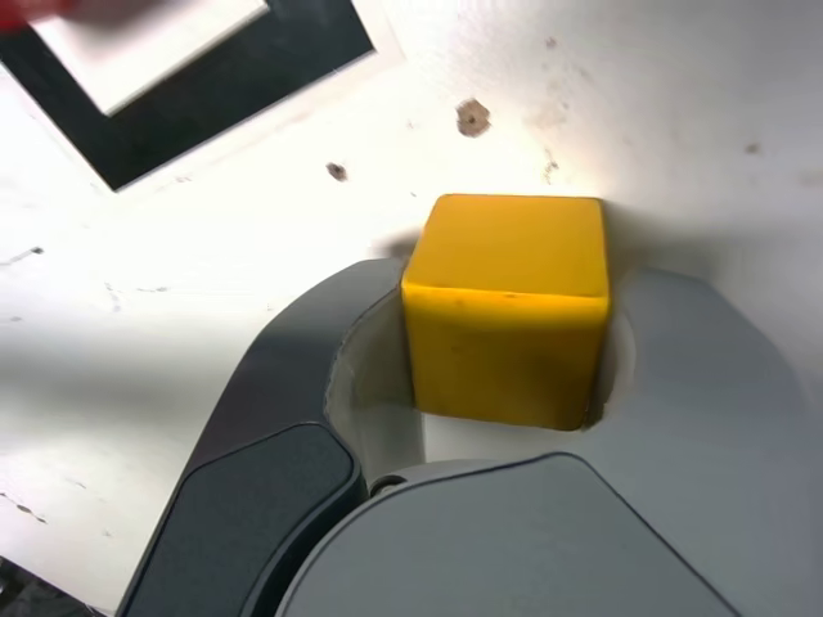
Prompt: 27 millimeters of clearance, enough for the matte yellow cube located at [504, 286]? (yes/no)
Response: No

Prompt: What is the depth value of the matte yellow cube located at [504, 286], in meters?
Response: 0.097 meters

